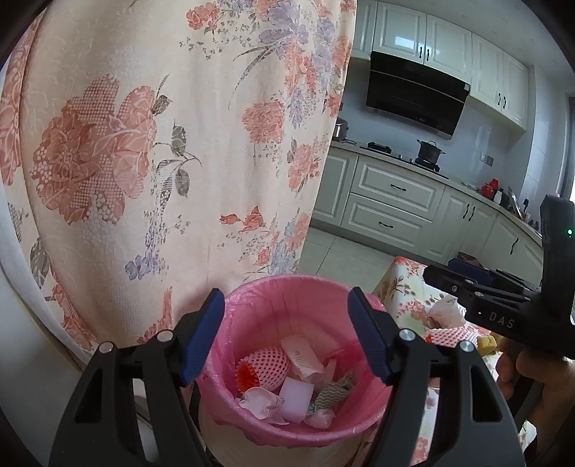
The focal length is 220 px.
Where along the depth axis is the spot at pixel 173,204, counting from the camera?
Approximately 20.3 centimetres.
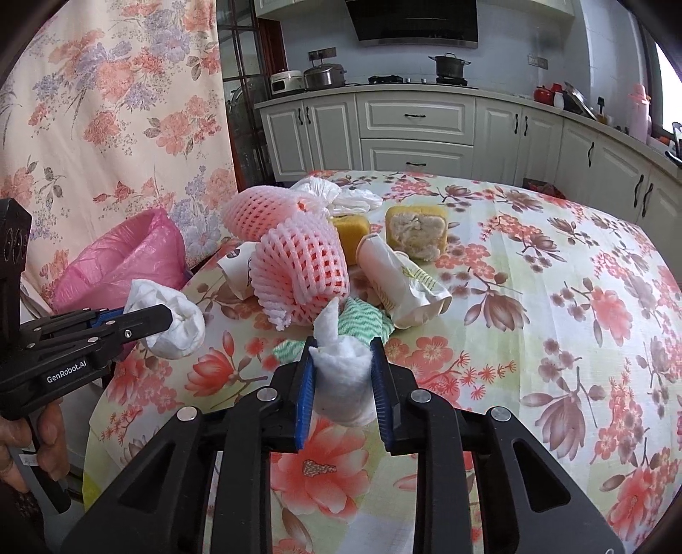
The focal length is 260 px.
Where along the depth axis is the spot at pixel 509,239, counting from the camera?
Approximately 28.7 centimetres.
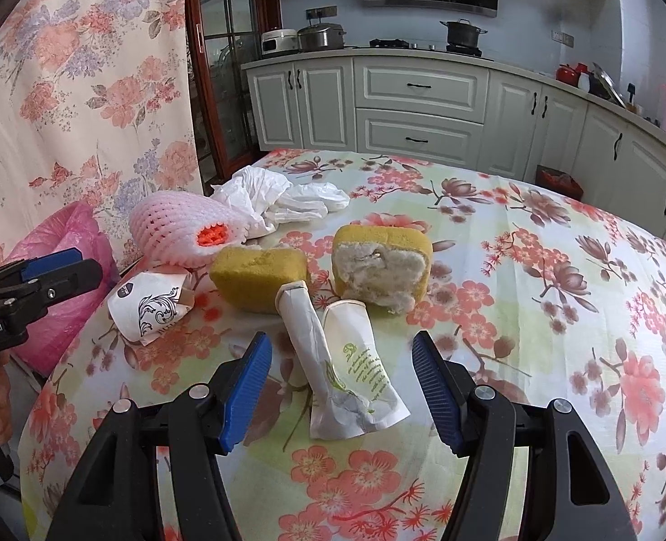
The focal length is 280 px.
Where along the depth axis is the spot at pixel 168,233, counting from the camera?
Approximately 17.3 centimetres.
